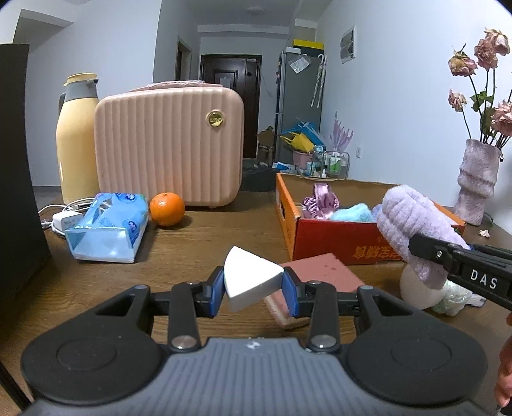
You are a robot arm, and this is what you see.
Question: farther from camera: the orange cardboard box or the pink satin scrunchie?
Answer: The pink satin scrunchie is the farther one.

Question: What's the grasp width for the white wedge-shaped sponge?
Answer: I'd put it at 3.1 cm.

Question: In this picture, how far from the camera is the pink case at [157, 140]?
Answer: 40.4 cm.

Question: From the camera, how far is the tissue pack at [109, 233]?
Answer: About 27.1 cm from the camera.

